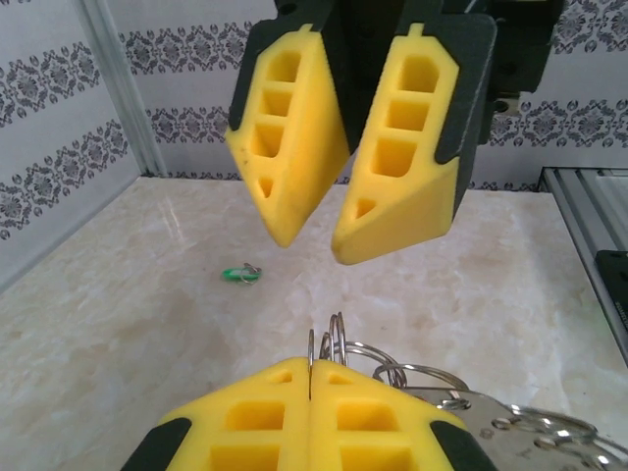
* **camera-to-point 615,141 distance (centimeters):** 55.5
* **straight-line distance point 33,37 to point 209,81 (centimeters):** 25.9
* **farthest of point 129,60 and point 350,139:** point 129,60
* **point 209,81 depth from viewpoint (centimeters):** 67.5
